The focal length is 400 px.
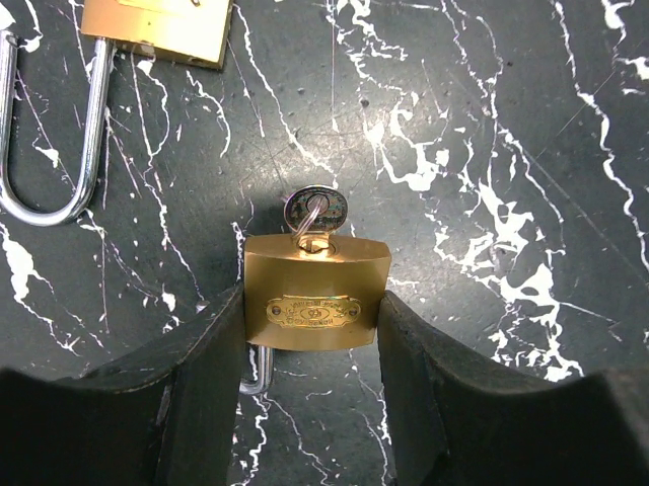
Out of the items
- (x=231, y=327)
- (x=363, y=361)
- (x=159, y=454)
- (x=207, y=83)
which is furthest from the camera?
(x=363, y=361)

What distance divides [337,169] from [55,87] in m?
0.129

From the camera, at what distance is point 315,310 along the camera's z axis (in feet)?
0.430

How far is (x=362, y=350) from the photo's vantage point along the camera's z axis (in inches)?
7.75

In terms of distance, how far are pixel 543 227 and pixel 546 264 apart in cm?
1.9

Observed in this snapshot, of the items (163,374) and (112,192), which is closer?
(163,374)

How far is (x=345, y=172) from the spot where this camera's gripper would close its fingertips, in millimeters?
66

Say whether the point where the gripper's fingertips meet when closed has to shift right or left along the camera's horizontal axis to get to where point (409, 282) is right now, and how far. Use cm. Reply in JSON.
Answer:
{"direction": "right", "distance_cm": 4.7}

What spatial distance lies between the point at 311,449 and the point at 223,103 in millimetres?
173

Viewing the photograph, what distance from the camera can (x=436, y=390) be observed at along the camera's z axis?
6.6cm

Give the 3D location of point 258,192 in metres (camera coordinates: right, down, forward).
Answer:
(-0.027, -0.024, 0.184)

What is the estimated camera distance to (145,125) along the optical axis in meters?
0.176

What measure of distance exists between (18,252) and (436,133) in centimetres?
20.0

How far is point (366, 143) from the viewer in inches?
7.28

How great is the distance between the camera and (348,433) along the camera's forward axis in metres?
0.202

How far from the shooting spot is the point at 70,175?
176mm

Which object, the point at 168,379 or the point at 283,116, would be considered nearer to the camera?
the point at 168,379

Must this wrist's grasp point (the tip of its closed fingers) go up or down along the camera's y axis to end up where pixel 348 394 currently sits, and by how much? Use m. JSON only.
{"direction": "down", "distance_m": 0.056}

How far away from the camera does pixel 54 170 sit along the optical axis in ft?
0.576

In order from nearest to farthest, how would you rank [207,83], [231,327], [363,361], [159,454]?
[159,454] < [231,327] < [207,83] < [363,361]

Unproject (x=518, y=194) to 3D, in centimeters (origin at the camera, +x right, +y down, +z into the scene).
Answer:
(9.9, -2.5, 19.4)

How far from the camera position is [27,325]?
0.599 ft

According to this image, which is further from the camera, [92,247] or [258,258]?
[92,247]

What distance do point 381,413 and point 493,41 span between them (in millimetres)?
189

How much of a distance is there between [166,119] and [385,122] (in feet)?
0.326

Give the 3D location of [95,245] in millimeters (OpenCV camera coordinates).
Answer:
(-101, 0, 181)

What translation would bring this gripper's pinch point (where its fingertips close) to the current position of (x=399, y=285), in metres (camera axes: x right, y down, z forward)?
(0.042, 0.000, 0.045)
